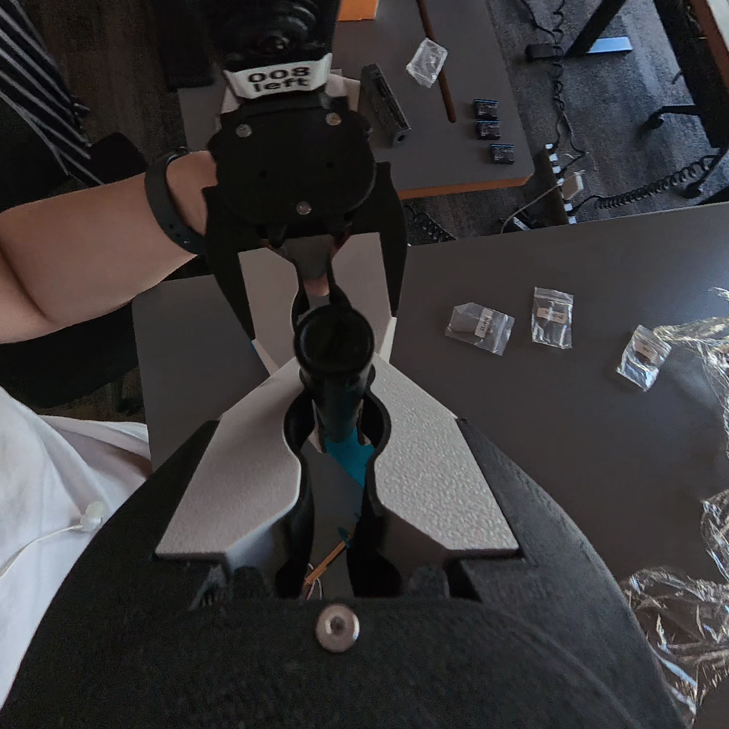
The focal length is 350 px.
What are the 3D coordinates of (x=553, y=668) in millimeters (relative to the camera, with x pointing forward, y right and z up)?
(46, 24, -40)

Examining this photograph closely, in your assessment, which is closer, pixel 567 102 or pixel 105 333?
pixel 105 333

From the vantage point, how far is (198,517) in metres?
0.066

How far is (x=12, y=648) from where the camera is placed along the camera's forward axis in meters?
0.162

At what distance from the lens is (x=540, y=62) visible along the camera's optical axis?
185.5 cm

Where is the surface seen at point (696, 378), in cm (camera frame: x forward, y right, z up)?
(39.4, 34.3, -1.6)

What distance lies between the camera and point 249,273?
0.531 feet

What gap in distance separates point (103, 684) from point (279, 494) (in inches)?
1.47

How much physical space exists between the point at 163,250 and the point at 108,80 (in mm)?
1839

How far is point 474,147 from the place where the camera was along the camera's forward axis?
0.849 m

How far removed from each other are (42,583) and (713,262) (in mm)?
668

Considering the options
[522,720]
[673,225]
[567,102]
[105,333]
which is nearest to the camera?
[522,720]

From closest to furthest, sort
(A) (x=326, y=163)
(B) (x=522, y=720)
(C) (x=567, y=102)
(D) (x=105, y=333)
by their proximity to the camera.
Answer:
(B) (x=522, y=720), (A) (x=326, y=163), (D) (x=105, y=333), (C) (x=567, y=102)

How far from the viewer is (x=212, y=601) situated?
0.057 metres

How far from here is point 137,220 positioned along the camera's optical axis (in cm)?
23.7

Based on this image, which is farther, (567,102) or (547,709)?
(567,102)

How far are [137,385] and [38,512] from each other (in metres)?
1.135

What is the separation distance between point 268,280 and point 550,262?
0.339m

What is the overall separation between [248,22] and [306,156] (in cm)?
6.1

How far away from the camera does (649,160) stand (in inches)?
73.12

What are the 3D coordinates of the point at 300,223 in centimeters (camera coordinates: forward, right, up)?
(16.6, -3.2, 6.5)

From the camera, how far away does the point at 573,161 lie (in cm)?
177.7
